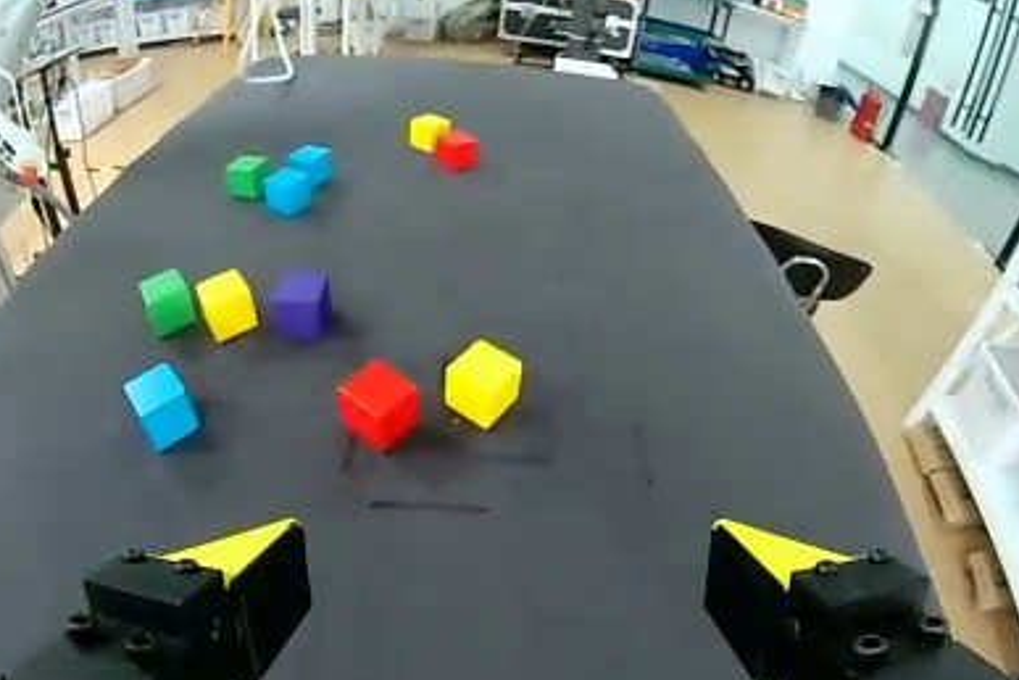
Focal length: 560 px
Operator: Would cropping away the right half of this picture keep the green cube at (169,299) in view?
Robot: yes
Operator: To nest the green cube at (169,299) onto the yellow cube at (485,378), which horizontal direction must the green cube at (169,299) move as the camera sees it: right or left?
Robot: right
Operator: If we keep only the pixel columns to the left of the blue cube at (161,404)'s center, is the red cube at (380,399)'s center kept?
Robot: no
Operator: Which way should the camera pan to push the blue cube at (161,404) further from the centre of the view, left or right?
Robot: right
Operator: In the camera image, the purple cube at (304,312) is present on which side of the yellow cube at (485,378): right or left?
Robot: left
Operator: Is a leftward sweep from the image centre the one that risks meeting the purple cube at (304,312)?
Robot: yes
